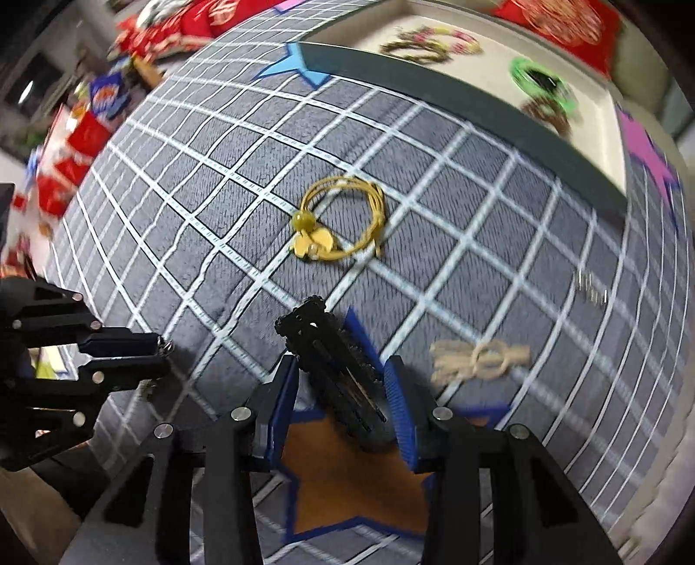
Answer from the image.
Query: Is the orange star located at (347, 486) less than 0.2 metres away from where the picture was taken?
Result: yep
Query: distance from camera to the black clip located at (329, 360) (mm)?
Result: approx. 124 millimetres
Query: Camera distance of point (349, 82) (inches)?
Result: approx. 6.7 inches
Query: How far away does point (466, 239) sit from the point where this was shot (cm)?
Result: approx. 13.7 centimetres
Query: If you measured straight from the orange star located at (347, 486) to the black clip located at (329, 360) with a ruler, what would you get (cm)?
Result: approx. 7.9 centimetres
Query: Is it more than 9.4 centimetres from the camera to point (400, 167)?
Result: yep
